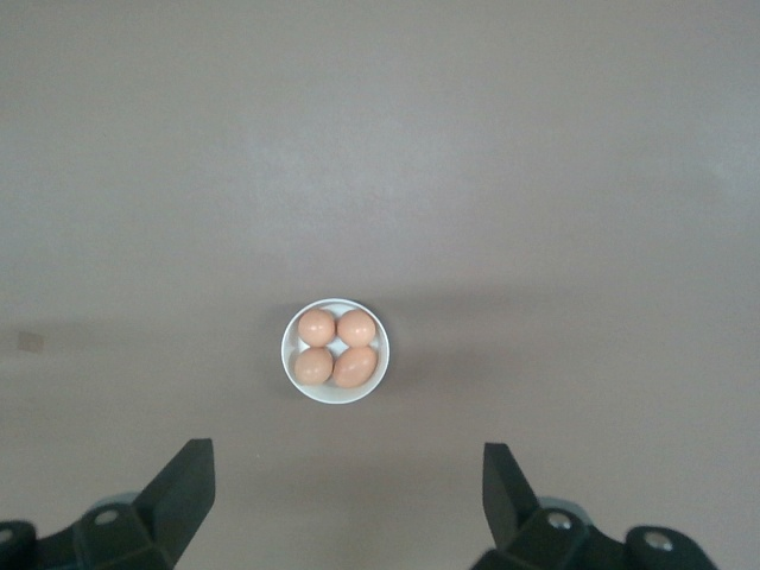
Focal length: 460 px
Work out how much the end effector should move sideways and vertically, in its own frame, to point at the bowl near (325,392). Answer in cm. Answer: 5.0 cm to the left; 10.0 cm down
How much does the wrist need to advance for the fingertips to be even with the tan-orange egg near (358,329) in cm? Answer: 33.3 cm
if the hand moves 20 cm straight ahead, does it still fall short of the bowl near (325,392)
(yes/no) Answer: Yes
